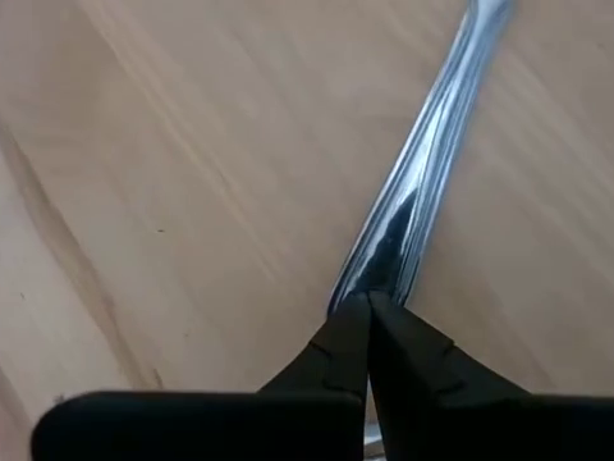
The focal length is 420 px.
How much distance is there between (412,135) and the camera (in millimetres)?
108

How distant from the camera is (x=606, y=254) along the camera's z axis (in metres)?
0.096

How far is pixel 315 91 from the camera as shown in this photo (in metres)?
0.115

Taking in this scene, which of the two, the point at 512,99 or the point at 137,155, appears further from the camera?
the point at 137,155

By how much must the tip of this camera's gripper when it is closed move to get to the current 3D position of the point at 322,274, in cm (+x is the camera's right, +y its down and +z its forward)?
(-1.1, -0.7, 0.3)

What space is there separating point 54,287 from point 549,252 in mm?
142

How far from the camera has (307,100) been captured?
0.116m

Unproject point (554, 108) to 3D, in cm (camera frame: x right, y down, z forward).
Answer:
(6.3, -3.1, 10.1)

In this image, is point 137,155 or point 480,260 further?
point 137,155

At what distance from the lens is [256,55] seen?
120 millimetres

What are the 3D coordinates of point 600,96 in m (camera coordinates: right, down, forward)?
(0.073, -0.033, 0.099)

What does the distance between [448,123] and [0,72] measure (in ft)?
0.472

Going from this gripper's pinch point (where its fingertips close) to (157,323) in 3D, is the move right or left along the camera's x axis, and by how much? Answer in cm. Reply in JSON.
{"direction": "left", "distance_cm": 5.9}

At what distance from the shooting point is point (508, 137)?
103 millimetres

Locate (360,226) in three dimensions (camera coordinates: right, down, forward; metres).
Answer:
(0.014, -0.001, 0.110)

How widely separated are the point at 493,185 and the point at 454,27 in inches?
1.70

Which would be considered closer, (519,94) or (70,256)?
(519,94)

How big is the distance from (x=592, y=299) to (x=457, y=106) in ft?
0.191

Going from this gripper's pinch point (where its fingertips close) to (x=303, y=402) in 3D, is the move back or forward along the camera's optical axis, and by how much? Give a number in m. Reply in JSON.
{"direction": "back", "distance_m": 0.074}

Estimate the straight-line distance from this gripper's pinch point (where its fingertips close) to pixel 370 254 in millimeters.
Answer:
13

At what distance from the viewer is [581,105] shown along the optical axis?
10.0 centimetres

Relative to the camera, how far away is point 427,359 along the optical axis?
66 mm

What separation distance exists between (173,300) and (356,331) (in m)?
0.064

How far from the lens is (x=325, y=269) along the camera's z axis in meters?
0.111
